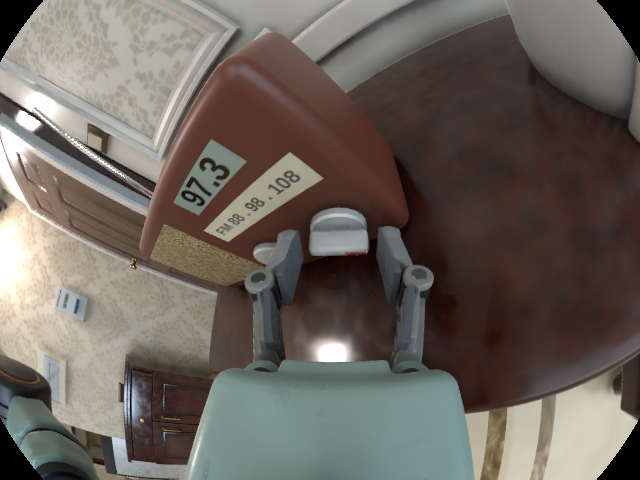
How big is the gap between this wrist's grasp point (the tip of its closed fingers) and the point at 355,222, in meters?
0.02

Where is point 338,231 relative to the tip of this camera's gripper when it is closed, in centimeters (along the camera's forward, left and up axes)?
(0.6, 0.0, 1.5)

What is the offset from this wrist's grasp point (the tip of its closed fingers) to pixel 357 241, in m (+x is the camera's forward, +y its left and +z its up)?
(0.001, -0.012, 0.008)

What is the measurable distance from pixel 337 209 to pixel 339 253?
28mm

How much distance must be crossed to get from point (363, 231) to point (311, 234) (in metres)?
0.03

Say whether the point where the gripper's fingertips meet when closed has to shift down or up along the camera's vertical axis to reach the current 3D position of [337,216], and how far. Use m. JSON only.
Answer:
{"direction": "up", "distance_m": 0.023}

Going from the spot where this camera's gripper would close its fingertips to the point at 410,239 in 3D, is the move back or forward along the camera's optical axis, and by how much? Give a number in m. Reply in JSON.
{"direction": "forward", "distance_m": 0.020}

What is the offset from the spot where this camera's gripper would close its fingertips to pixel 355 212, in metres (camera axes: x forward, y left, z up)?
(-0.002, -0.010, 0.026)

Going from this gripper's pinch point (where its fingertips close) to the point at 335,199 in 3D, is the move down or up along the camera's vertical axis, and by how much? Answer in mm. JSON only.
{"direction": "up", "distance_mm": 34}

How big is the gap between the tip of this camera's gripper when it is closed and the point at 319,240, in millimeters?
16

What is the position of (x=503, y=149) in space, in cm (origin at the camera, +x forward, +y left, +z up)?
(11.9, -14.2, 7.0)

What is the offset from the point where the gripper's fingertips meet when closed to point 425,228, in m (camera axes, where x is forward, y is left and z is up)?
(0.014, -0.066, 0.018)

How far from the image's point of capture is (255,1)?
197 mm

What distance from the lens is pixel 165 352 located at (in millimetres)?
1224

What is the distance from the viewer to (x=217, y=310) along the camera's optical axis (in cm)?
34.3

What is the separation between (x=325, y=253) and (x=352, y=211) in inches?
1.23

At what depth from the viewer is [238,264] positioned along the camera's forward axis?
224mm

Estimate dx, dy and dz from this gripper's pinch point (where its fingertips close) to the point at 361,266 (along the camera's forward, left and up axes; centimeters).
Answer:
(4.3, -2.2, -1.2)

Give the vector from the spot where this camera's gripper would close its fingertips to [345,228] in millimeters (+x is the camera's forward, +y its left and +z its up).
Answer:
(7, -5, 17)

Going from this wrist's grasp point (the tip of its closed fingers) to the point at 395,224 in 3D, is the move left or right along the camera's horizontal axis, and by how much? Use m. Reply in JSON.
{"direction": "right", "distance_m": 0.042}
